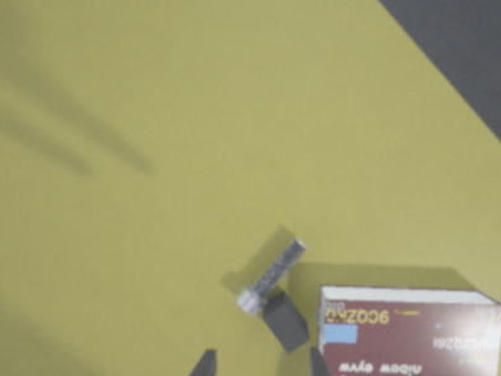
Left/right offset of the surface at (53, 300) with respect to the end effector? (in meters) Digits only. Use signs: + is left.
0.204
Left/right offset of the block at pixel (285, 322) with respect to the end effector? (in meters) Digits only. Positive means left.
-0.013
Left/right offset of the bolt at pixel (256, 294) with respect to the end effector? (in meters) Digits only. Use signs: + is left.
0.013
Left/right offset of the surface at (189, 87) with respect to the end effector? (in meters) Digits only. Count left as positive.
0.071
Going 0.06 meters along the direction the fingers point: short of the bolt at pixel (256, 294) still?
Yes.
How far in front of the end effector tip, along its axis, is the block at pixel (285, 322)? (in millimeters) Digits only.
104
